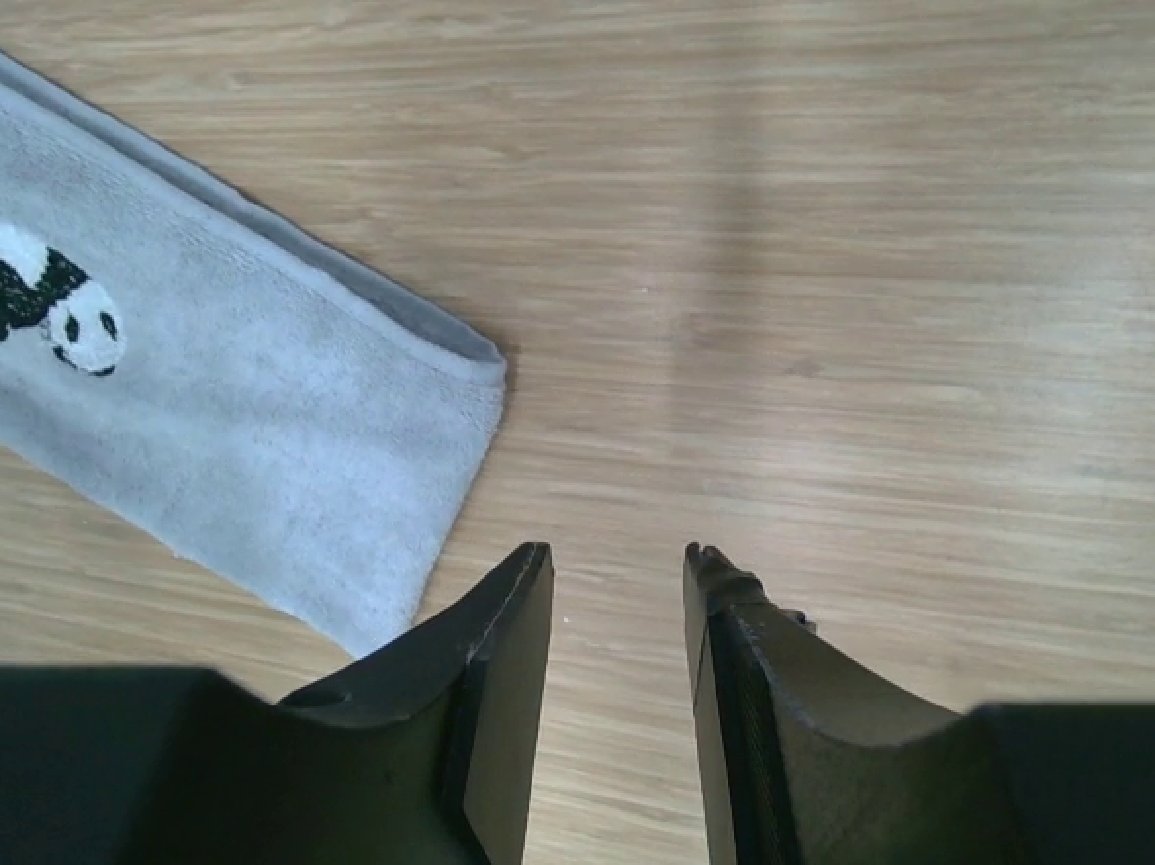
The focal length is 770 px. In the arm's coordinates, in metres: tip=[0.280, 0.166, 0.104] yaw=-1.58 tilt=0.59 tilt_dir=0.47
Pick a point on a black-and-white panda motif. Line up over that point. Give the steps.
Black-and-white panda motif: pixel (49, 294)
Going straight down, the gripper lands at: (711, 427)
Error right in the image ≈ -0.245 m
Error up in the image ≈ 0.031 m
Image right, in the arm's axes = (cos(yaw), sin(yaw)) = (cos(-1.58), sin(-1.58)) = (-0.009, -1.000)
Image up, in the arm's axes = (-sin(yaw), cos(yaw)) = (1.000, -0.009)
Move = error right × image right + error up × image up = -0.245 × (-0.009, -1.000) + 0.031 × (1.000, -0.009) = (0.033, 0.245) m
Goal = tip + move = (0.280, 0.166) + (0.033, 0.245) = (0.313, 0.411) m
Distance to move = √(0.033² + 0.245²) = 0.247 m
Lined up before the move (within 0.02 m)? 0.247 ≥ 0.02, so no
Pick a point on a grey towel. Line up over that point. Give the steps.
Grey towel: pixel (220, 376)
Going straight down, the gripper lands at: (711, 427)
Error right in the image ≈ -0.177 m
Error up in the image ≈ 0.004 m
Image right, in the arm's axes = (cos(yaw), sin(yaw)) = (cos(-1.58), sin(-1.58)) = (-0.009, -1.000)
Image up, in the arm's axes = (-sin(yaw), cos(yaw)) = (1.000, -0.009)
Move = error right × image right + error up × image up = -0.177 × (-0.009, -1.000) + 0.004 × (1.000, -0.009) = (0.006, 0.177) m
Goal = tip + move = (0.280, 0.166) + (0.006, 0.177) = (0.286, 0.343) m
Distance to move = √(0.006² + 0.177²) = 0.177 m
Lined up before the move (within 0.02 m)? 0.177 ≥ 0.02, so no
